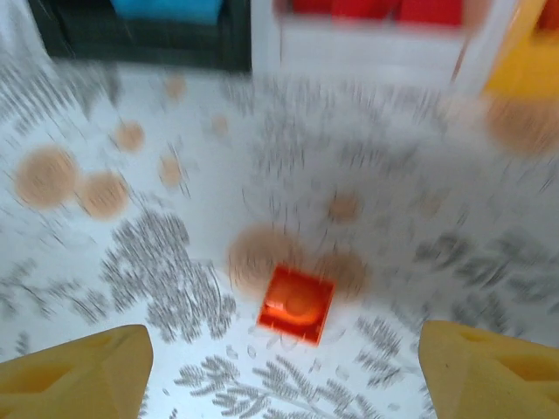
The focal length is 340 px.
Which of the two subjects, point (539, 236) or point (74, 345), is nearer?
point (74, 345)

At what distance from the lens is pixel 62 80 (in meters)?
0.225

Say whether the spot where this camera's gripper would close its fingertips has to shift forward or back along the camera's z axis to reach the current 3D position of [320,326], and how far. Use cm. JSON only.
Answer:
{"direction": "forward", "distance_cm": 7.0}

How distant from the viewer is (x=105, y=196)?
0.670 ft

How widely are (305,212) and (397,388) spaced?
102 mm

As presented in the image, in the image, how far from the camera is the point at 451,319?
176mm

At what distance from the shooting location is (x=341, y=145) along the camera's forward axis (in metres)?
0.202

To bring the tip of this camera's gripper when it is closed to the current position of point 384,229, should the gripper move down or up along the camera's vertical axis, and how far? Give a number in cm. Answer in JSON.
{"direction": "up", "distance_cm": 2.5}

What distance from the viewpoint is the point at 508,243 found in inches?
7.22

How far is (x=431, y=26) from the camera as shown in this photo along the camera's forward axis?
0.580 ft

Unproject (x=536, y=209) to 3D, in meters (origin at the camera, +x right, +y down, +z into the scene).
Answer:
(0.141, 0.000, 0.187)

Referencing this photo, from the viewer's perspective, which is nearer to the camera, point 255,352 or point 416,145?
point 255,352

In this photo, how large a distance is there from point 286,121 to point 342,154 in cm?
4.0

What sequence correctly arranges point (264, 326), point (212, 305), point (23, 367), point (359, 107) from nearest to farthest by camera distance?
point (23, 367), point (264, 326), point (212, 305), point (359, 107)

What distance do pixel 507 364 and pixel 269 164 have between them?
155 millimetres

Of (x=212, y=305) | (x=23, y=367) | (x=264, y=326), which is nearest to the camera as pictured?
(x=23, y=367)

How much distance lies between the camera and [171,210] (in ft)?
0.655

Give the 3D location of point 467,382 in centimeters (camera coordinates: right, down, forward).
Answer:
(3.9, 3.7, 7.1)

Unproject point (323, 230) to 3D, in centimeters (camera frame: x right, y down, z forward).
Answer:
(2.3, 1.2, 19.1)

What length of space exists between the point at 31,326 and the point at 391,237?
0.207m

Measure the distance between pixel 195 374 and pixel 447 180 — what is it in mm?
175

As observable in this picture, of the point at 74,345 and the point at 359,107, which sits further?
the point at 359,107

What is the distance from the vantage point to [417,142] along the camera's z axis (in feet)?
0.656

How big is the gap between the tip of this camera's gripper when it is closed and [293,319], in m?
0.076

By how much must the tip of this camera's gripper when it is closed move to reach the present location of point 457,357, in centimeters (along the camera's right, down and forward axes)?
(3.8, -0.2, -1.8)

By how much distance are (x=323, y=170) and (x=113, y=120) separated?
13.7 cm

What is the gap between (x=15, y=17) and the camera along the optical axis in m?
0.240
